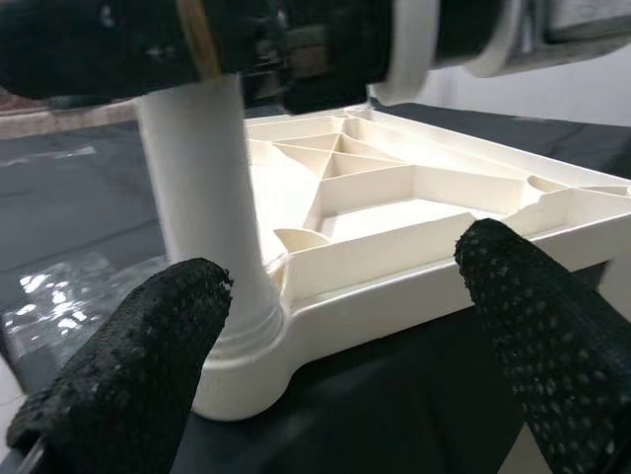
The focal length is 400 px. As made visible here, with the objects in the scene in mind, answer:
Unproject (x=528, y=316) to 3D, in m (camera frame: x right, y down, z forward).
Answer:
(0.037, 0.015, 0.072)

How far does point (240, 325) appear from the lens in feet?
0.502

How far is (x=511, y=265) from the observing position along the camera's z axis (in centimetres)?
8.0

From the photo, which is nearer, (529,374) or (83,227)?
(529,374)

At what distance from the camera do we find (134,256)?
0.305 metres

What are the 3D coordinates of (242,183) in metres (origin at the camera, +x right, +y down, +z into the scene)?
(-0.028, -0.017, 0.139)

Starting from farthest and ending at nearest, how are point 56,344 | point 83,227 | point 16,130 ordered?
point 16,130, point 83,227, point 56,344

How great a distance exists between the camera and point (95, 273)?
0.284 metres

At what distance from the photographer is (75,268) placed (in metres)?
0.291

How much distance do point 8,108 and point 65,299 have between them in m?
0.970

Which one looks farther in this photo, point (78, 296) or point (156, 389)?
point (78, 296)

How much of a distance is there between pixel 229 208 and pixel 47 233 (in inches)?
11.68

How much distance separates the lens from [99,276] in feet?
0.916

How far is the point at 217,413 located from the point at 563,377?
13.9 cm

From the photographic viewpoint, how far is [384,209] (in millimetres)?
326

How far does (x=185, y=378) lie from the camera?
0.246ft

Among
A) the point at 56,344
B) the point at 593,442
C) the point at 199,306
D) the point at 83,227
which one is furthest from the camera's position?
the point at 83,227

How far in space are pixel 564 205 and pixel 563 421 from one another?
0.785ft

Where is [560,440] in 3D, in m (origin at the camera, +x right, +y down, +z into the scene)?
(0.039, 0.034, 0.065)

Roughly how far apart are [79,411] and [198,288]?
0.116ft

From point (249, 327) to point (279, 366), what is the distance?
1.11 inches

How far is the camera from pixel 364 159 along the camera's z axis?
36.4cm

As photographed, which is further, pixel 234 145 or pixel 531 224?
pixel 531 224
